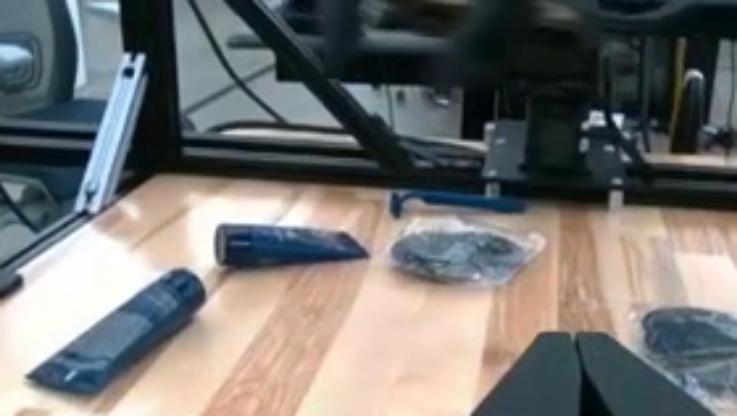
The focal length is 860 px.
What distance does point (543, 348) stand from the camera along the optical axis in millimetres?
97

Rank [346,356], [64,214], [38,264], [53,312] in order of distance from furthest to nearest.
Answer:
[64,214] > [38,264] > [53,312] > [346,356]

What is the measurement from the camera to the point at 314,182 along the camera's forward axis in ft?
2.605

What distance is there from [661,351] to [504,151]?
333 millimetres

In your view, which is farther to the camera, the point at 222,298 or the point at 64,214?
the point at 64,214

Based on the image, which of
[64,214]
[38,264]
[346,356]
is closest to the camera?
[346,356]

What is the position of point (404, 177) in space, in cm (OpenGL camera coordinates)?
(3.5, 2.8, -78.4)

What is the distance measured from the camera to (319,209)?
732 millimetres

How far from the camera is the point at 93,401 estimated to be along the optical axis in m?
0.454

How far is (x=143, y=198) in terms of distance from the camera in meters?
0.752

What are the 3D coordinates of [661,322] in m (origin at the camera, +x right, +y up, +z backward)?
(0.185, -0.072, -0.515)

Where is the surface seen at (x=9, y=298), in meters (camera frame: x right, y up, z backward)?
(-0.222, -0.057, -0.570)

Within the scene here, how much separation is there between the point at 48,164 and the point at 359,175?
0.299 metres

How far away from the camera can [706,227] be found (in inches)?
27.07

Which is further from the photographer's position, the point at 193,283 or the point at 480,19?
the point at 193,283

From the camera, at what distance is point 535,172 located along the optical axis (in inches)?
29.76

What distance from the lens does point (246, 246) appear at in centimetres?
61.0

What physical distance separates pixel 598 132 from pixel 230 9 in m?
0.354

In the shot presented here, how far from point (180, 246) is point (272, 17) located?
23.1 centimetres

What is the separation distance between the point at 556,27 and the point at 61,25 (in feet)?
7.120

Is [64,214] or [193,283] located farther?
[64,214]

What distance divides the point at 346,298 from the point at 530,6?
0.735 ft

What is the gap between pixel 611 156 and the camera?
77.3cm
